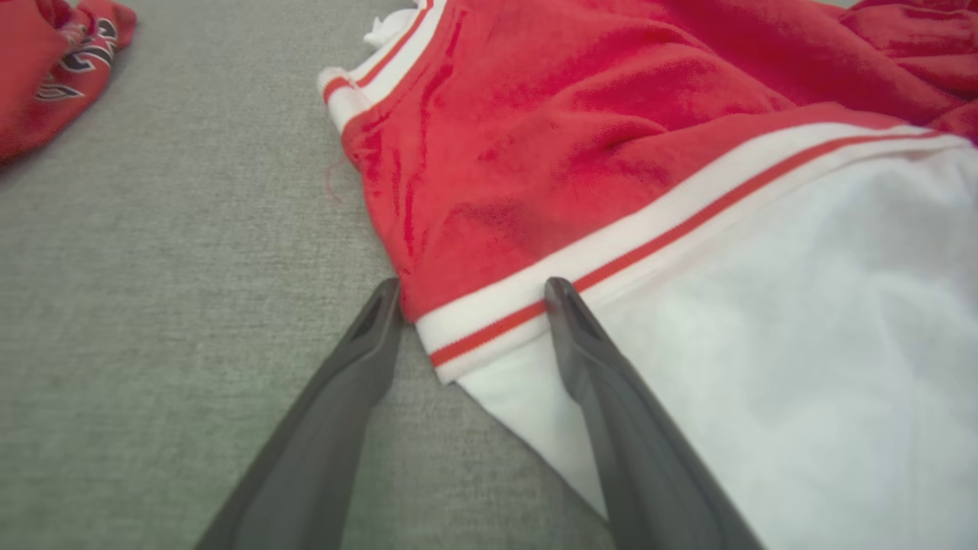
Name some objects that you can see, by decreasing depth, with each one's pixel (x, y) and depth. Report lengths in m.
1. red cloth: [521, 131]; 0.123 m
2. red and white jersey: [768, 206]; 0.098 m

